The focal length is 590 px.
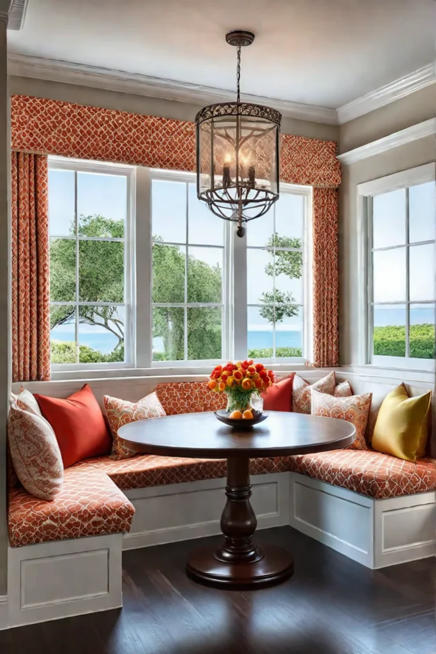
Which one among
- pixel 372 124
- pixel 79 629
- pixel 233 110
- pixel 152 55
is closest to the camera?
pixel 79 629

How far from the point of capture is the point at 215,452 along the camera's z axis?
268 centimetres

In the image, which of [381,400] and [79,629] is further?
[381,400]

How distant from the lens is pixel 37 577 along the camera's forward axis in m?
2.65

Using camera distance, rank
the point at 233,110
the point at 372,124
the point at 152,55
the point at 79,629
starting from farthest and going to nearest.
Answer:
1. the point at 372,124
2. the point at 152,55
3. the point at 233,110
4. the point at 79,629

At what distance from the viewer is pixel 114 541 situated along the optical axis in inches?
110

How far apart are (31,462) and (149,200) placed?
87.7 inches

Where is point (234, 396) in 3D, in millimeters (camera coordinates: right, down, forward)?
(91, 380, 3225)

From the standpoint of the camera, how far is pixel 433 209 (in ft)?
12.5

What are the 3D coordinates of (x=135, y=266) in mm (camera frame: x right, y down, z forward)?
(-605, -444, 4285)

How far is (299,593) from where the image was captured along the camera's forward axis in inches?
115

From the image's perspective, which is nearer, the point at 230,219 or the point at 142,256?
the point at 230,219

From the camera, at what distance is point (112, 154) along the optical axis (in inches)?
161

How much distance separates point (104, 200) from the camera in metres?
4.24

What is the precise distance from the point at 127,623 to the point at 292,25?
3211 millimetres

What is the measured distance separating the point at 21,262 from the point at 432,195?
277 centimetres

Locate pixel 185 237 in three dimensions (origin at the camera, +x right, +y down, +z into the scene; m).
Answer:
(-0.25, -0.68, 4.52)

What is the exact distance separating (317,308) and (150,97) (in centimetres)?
207

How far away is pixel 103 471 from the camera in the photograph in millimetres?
3410

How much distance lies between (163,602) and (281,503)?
132 centimetres

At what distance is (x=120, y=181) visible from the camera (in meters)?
4.29

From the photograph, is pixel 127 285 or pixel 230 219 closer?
pixel 230 219

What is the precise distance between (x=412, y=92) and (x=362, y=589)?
3240 mm
